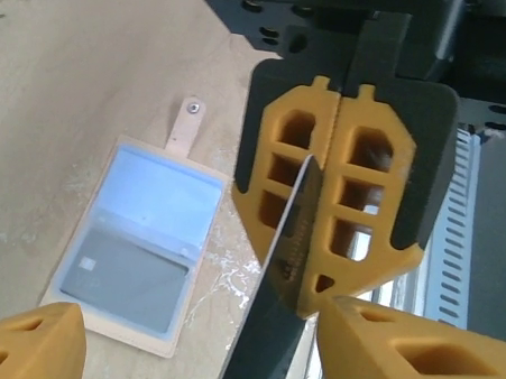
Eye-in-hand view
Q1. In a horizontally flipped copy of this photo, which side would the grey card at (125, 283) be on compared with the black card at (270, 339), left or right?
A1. Right

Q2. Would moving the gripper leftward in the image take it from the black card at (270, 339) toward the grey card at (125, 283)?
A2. Yes

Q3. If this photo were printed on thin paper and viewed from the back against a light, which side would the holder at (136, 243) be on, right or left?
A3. Right

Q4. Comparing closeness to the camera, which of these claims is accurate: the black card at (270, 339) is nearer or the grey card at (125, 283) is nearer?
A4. The black card is nearer

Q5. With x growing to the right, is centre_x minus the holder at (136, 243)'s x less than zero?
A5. No

